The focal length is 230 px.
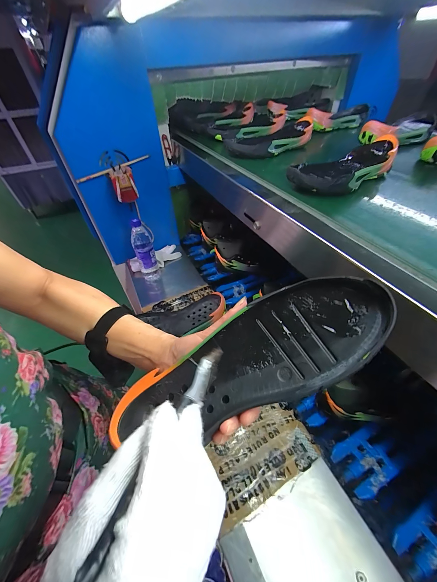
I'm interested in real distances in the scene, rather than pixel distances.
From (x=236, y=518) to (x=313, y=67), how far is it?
1.257 metres

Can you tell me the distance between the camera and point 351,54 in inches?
30.31

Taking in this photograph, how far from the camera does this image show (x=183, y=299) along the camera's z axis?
76.7 cm

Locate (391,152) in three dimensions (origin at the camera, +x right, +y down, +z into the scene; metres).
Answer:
(0.341, -0.273, 0.455)

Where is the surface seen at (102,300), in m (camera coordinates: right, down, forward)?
(-0.165, 0.013, 0.328)

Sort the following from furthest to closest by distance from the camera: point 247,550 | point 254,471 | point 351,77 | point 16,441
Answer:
point 351,77
point 254,471
point 247,550
point 16,441

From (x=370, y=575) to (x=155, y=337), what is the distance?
1.660 feet

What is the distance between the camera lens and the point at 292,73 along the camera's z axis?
766 millimetres

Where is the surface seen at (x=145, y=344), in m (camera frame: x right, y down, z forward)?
(-0.091, 0.067, 0.288)

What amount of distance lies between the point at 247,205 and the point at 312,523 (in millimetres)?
602

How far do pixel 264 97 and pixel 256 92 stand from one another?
1.38 inches

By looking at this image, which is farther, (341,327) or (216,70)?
(216,70)

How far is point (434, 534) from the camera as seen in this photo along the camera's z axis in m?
0.407

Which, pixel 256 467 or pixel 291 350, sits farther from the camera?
pixel 256 467

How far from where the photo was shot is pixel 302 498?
42.7cm

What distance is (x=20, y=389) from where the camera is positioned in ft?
0.612

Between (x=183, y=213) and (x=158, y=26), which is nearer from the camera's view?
(x=158, y=26)

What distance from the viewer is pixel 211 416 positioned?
0.715 feet

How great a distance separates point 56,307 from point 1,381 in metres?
0.161

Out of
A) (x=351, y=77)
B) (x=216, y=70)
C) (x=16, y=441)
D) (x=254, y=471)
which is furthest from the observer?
(x=351, y=77)

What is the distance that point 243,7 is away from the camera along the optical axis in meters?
0.508

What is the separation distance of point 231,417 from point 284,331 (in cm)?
9.4

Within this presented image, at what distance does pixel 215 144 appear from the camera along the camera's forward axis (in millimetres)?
688
